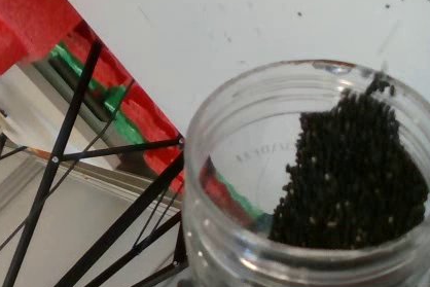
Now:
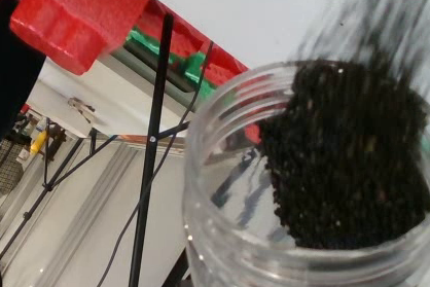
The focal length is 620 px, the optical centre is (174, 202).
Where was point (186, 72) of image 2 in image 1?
[106, 102]
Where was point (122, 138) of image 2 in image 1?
[32, 151]
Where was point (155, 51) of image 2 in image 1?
[78, 73]
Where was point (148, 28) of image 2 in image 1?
[76, 49]
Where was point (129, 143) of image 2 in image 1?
[37, 157]
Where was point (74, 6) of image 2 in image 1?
[1, 8]
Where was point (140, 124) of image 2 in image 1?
[51, 141]
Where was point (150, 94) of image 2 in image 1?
[64, 113]
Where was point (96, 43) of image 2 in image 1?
[16, 50]
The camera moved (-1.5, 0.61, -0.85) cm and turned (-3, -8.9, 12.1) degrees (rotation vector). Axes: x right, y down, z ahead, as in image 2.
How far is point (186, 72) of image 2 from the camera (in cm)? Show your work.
Match in image 1: (106, 102)
Lens distortion: small
Corrected for the turn = (106, 102) rotated by (3, 8.9, -12.1) degrees = (179, 76)
Shift in x = 179 − 186 = -7 px, too small to triangulate
Depth by eye ≈ 119.7 cm
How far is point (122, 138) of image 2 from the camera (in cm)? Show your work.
Match in image 1: (32, 151)
Lens distortion: small
Corrected for the turn = (32, 151) rotated by (3, 8.9, -12.1) degrees = (119, 140)
Shift in x = 119 − 122 = -3 px, too small to triangulate
Depth by eye ≈ 291.7 cm
